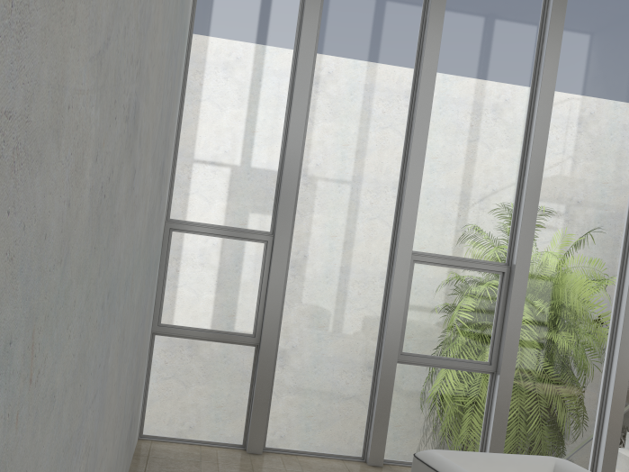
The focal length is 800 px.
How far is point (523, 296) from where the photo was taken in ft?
19.9

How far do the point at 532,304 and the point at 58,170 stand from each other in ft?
17.5

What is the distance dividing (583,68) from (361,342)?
2.69 metres

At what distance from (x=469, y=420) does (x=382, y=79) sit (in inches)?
105

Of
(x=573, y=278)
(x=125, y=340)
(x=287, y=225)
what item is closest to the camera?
(x=125, y=340)

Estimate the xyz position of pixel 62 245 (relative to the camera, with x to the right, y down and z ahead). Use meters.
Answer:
(-0.47, 0.02, 1.48)

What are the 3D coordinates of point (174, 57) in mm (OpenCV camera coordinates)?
(-763, -967, 4356)

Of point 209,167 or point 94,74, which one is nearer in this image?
point 94,74

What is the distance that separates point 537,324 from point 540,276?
369mm

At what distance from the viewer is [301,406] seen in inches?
234

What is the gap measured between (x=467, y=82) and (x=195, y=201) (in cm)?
223

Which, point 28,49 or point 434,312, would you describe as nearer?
point 28,49

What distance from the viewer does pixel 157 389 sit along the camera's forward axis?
5.78 meters

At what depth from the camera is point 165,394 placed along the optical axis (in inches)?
228

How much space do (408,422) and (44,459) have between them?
477 cm

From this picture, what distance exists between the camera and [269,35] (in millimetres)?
5903

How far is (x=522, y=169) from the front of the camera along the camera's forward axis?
6173 millimetres

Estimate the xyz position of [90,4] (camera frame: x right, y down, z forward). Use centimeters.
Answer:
(-41, -43, 148)

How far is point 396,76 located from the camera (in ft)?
19.8

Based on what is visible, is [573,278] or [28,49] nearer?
[28,49]

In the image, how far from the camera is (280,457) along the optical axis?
5.78 metres

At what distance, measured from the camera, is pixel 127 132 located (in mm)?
2401

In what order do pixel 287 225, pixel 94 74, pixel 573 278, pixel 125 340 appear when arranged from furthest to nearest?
pixel 573 278, pixel 287 225, pixel 125 340, pixel 94 74
